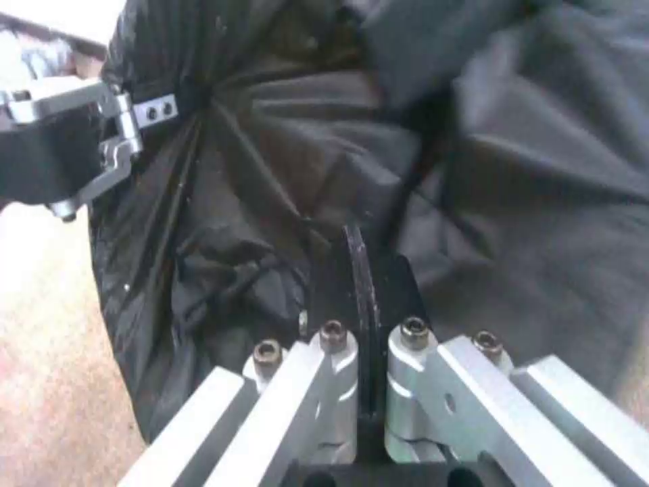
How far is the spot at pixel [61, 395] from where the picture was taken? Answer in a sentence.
The distance from the camera to the spot at pixel [61, 395] is 560 mm.

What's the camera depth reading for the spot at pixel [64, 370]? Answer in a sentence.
Measured from the camera, the spot at pixel [64, 370] is 579 mm away.

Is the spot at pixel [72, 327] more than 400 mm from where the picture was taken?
Yes.

